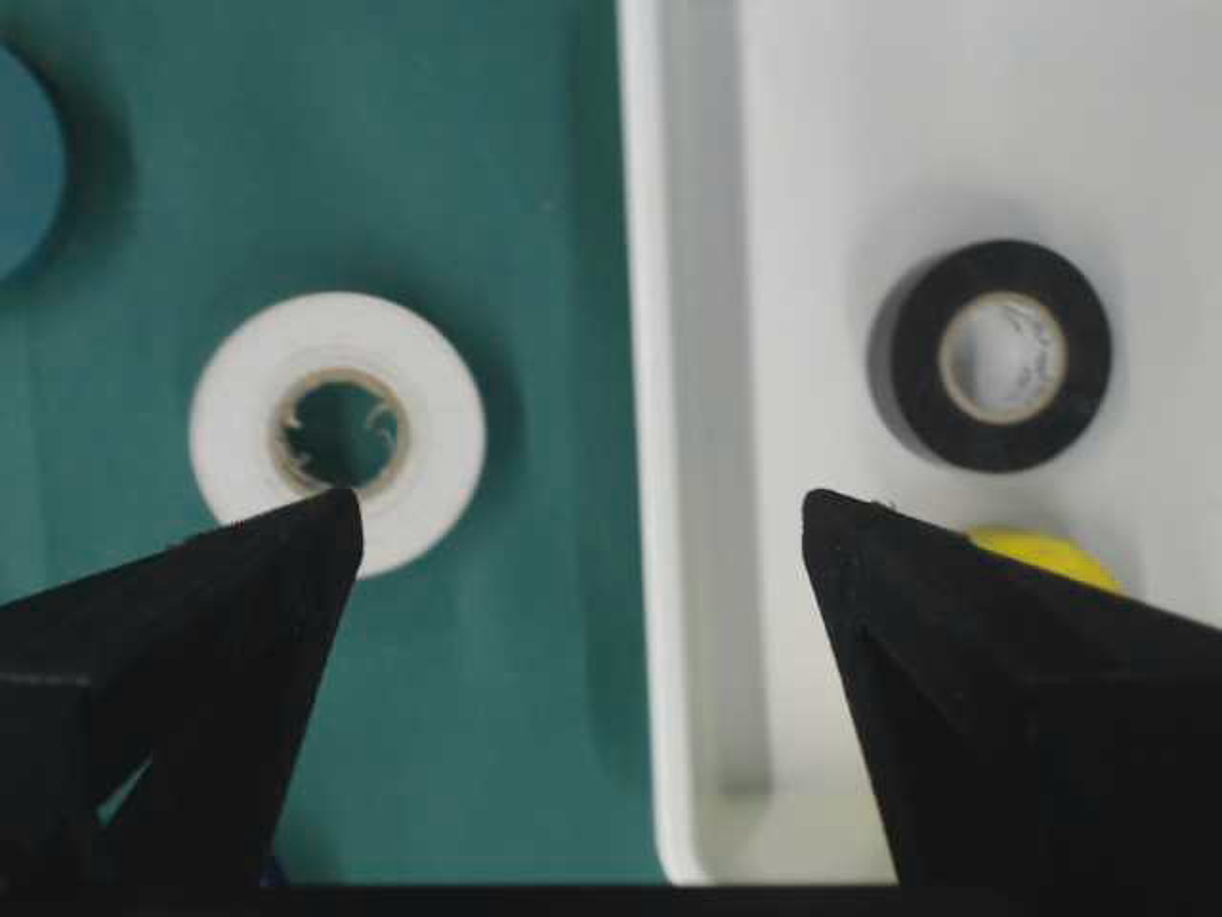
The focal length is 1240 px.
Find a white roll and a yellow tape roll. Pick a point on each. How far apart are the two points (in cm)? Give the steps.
White roll: pixel (308, 342), depth ≈ 32.2 cm
Yellow tape roll: pixel (1051, 549), depth ≈ 35.4 cm
Offset in the image plane ≈ 21.2 cm
Depth offset = 35.4 - 32.2 = 3.2 cm
Total distance = √(offset in the image plane² + depth offset²) = √(21.2² + 3.2²) = 21.4 cm
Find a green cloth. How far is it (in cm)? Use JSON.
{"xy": [413, 153], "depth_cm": 33.9}
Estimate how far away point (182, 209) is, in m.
0.332
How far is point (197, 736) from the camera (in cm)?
12.4
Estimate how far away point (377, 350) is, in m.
0.326
